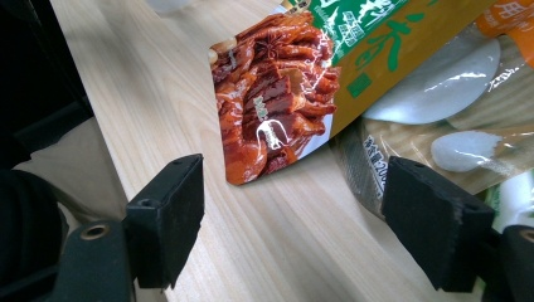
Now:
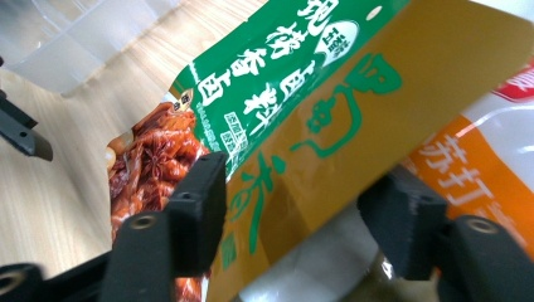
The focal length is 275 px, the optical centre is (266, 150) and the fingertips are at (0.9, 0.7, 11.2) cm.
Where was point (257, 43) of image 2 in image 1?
out of view
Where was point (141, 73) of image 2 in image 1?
[238, 5]
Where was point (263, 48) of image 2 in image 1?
out of view
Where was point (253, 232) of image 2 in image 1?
[392, 60]
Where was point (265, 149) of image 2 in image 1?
[394, 19]
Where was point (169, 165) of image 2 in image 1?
[285, 49]
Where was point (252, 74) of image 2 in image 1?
out of view
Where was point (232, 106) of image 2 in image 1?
[349, 7]
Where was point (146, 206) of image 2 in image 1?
[261, 77]
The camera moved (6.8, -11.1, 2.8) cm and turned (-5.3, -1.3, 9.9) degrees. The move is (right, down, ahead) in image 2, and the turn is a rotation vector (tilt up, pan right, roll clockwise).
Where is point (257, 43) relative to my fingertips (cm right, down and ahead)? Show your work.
In image 1: out of view, so can't triangulate
Estimated depth ≈ 17.1 cm
Right of the camera = (x - centre x) * depth / focal length = (257 - 266) * 17.1 / 275 = -0.6 cm
Down from the camera = (y - centre y) * depth / focal length = (43 - 150) * 17.1 / 275 = -6.7 cm
From the fingertips = (right, down, depth) - fingertips = (-0.6, -6.7, 17.1) - (0.9, 0.7, 11.2) = (-1.5, -7.4, 5.9) cm
Between the fingers? no
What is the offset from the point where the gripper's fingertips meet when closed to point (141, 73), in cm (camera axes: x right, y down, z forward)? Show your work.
In image 1: (238, 5)
Lens distortion: small
Without the rotation = (238, 5) rotated by (5.3, 1.3, -9.9) degrees = (215, -22)
Parallax in y = -22 - 73 = -95 px
Pixels from centre = -22 - 150 = -172 px
Depth = (focal length * move down - pixels from centre * move ahead) / parallax = (275 * (-11.1) - (-172) * 2.8) / (-95) = (-3052.5 - (-481.6)) / (-95) = -2570.9 / (-95) = 27.1 cm
Right of the camera = (x - centre x) * depth / focal length = (141 - 266) * 27.1 / 275 = -12.3 cm
Down from the camera = (y - centre y) * depth / focal length = (73 - 150) * 27.1 / 275 = -7.6 cm
From the fingertips = (right, down, depth) - fingertips = (-12.3, -7.6, 27.1) - (0.9, 0.7, 11.2) = (-13.2, -8.3, 15.9) cm
Between the fingers? no
